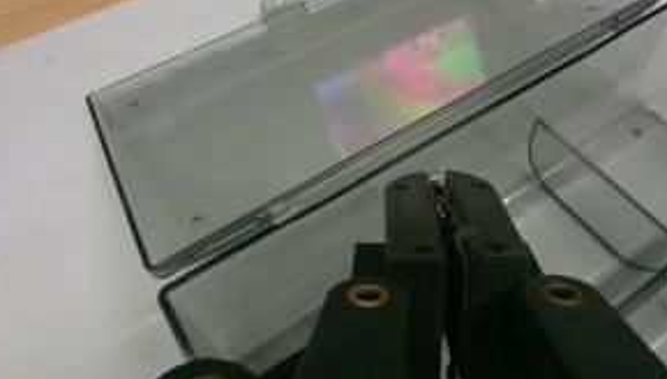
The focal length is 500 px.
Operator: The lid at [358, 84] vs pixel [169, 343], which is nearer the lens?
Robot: pixel [169, 343]
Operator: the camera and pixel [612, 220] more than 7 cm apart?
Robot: yes
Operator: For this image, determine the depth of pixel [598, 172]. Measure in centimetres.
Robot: around 17.1 cm
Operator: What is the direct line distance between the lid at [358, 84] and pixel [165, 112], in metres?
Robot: around 0.079 m
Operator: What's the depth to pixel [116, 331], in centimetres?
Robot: around 15.9 cm
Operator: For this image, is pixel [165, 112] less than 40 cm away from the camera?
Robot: yes
